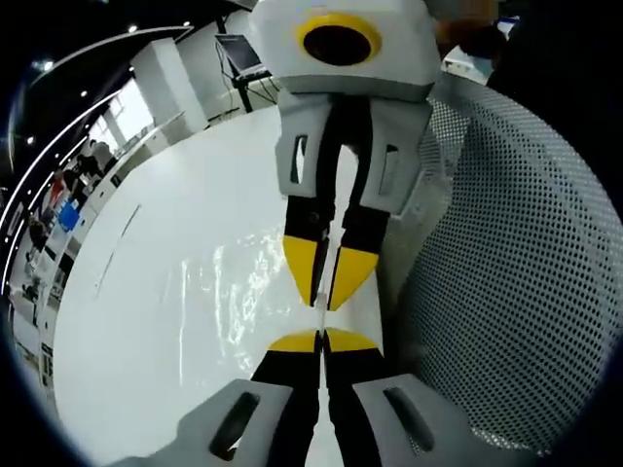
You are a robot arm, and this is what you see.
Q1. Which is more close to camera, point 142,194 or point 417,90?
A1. Point 417,90

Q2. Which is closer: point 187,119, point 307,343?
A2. Point 307,343

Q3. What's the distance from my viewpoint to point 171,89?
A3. About 248.3 centimetres

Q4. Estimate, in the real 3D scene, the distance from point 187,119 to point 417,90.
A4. About 466.8 centimetres

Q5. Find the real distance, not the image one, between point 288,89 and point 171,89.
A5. About 460.3 centimetres

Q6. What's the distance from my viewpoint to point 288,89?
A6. About 9.1 centimetres

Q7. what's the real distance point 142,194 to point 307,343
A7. About 70.3 centimetres

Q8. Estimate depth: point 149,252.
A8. About 28.6 centimetres

